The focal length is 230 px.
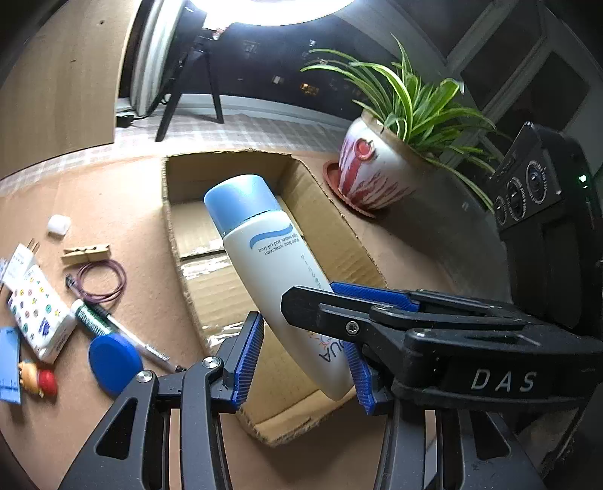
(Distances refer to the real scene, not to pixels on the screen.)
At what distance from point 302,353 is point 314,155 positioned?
417 mm

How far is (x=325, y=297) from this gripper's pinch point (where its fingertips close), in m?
0.037

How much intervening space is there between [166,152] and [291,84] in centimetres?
38.6

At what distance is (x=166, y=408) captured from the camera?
0.202ft

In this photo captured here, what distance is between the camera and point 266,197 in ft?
0.426

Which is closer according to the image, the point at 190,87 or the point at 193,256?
the point at 193,256

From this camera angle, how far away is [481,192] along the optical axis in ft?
0.713

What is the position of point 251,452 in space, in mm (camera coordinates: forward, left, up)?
(137, 42, -160)

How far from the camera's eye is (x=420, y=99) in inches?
8.83

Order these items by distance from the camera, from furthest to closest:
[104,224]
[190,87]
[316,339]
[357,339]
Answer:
[190,87], [104,224], [316,339], [357,339]

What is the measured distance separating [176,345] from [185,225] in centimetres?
12.3

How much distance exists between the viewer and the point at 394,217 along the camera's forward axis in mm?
439

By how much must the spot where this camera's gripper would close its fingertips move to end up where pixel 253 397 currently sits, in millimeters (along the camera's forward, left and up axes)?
(34, 41, -81)

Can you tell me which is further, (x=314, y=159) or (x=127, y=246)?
(x=314, y=159)

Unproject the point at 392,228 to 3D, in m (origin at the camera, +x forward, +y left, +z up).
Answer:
(0.412, -0.169, 0.054)

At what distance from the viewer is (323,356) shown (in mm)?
117

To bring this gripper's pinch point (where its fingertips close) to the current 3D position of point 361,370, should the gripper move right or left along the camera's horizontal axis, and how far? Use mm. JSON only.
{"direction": "right", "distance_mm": 23}

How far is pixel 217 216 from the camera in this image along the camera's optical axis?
0.405ft

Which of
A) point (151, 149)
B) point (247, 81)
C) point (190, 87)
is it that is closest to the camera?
point (151, 149)

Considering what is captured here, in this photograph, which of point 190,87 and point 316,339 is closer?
point 316,339

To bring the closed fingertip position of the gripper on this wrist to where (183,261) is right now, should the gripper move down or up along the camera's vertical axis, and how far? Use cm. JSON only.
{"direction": "up", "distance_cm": 3.1}

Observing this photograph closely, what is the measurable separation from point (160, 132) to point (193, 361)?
1.090 feet

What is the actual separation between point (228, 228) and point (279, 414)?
0.154 metres

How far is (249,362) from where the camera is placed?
8.8cm

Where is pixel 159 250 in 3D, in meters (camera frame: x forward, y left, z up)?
(0.200, 0.143, 0.007)

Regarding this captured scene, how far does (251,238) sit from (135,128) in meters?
0.371

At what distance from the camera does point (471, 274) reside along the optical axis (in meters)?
0.507
